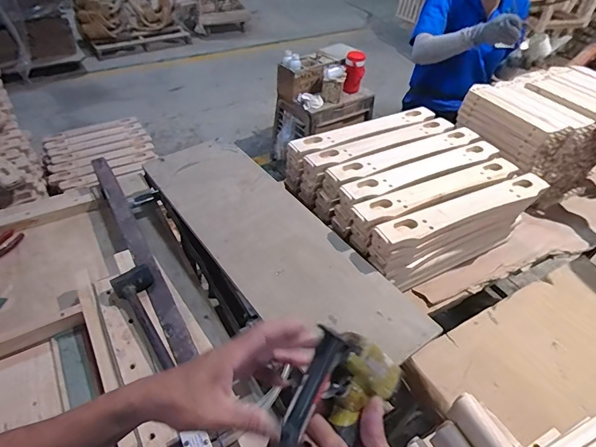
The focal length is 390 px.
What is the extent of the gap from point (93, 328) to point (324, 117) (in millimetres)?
1699

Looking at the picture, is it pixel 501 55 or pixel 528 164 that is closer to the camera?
pixel 528 164

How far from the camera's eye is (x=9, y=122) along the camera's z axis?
1.33 m

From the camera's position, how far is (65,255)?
0.93 metres

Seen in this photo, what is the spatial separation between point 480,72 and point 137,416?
5.253 feet

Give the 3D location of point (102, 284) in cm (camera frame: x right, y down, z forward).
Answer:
(-42.2, 13.3, 80.0)

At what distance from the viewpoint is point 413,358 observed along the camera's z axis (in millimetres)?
843

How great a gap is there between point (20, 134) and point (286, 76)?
130.9 centimetres

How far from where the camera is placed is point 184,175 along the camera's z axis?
1039 millimetres

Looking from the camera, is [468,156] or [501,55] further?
[501,55]

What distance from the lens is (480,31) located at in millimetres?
1244

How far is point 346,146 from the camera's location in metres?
1.07

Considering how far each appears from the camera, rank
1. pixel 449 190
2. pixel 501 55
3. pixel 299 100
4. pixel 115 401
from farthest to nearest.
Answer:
pixel 299 100 → pixel 501 55 → pixel 449 190 → pixel 115 401

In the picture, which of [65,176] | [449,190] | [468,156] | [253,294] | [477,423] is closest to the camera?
[477,423]

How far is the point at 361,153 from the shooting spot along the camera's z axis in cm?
105.8

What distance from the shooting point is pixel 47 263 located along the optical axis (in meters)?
0.90

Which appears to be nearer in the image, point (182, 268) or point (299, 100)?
point (182, 268)

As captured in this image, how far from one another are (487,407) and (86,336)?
0.81 meters

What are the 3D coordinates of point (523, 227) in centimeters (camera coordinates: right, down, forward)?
(67.2, 1.3, 121.5)

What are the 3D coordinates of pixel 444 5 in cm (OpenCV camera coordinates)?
(50.4, -75.4, 141.5)

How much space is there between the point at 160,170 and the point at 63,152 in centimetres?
103.6

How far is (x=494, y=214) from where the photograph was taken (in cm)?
96.4
